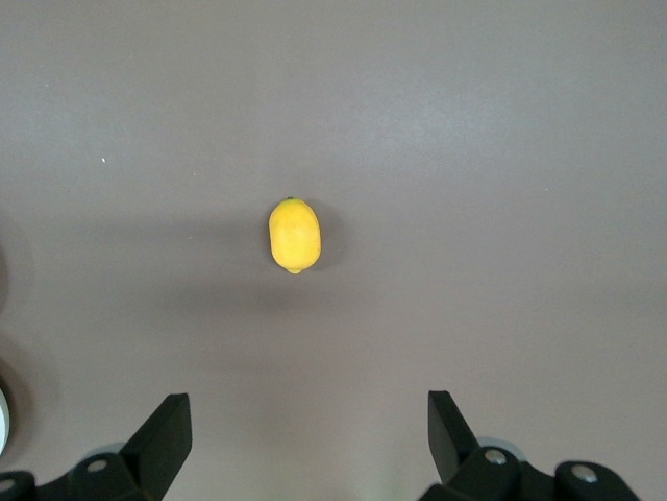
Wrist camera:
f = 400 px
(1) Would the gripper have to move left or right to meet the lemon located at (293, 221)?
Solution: Left.
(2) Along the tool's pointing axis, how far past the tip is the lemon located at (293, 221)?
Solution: 310 mm.
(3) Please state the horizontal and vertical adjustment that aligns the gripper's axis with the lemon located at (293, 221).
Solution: 35 mm to the left, then 59 mm up.
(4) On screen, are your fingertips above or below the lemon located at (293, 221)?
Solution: Below.
